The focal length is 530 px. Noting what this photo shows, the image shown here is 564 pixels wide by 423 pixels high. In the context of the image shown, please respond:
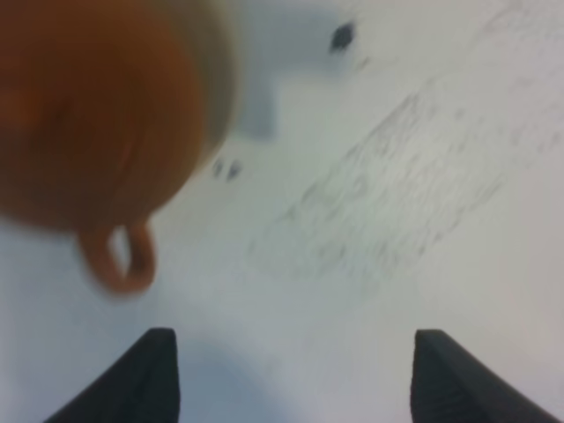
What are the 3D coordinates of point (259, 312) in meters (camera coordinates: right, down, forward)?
(-0.008, 0.044, 0.224)

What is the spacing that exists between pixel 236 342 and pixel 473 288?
0.10 meters

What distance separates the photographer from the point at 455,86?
201mm

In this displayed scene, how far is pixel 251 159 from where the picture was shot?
0.20 m

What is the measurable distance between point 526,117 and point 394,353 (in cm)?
10.9

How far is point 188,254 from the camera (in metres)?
0.21

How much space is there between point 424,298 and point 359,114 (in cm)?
8.2

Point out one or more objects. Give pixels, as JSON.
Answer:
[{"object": "teapot", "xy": [89, 106]}]

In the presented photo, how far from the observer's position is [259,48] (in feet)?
0.63

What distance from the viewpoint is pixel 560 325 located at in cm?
22.8

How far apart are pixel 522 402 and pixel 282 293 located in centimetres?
14.0

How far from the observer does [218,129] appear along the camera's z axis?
0.661 feet

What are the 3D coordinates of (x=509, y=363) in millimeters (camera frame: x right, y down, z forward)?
(100, 67, 233)

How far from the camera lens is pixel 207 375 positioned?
0.765 feet

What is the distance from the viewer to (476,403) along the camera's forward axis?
3.49 inches
